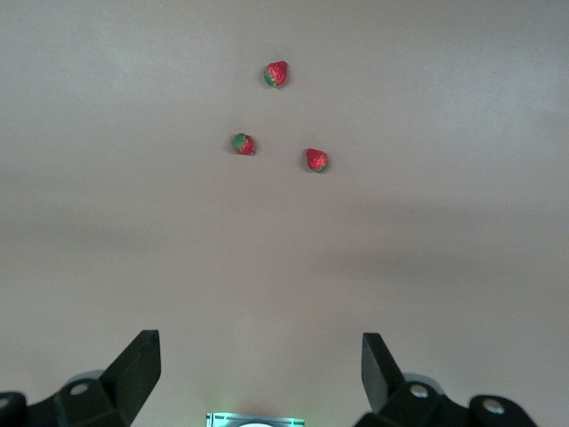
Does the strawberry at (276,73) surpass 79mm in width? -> No
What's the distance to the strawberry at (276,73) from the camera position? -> About 48.3cm.
